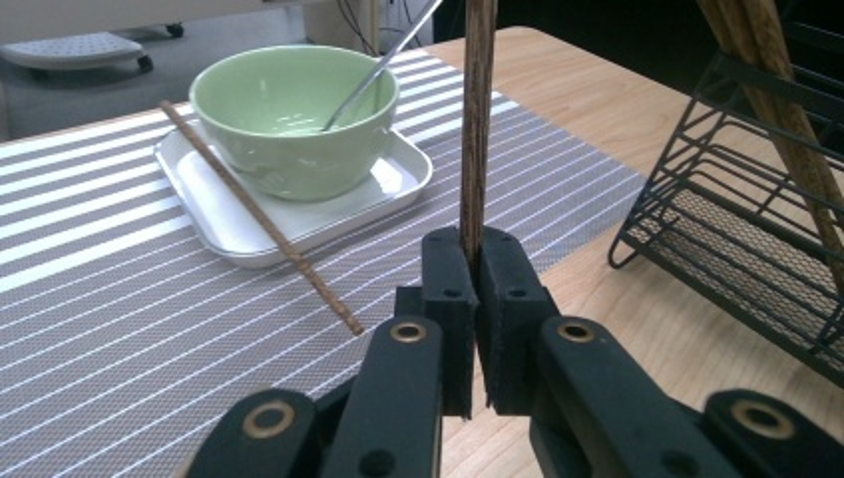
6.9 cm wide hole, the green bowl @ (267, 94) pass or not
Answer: no
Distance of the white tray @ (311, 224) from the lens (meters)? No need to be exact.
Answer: 0.27 m
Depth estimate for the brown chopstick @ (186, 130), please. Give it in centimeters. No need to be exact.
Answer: 30 cm
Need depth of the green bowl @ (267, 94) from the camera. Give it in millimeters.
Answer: 298 mm
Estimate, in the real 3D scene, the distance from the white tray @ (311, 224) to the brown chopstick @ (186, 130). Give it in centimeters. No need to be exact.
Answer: 12 cm
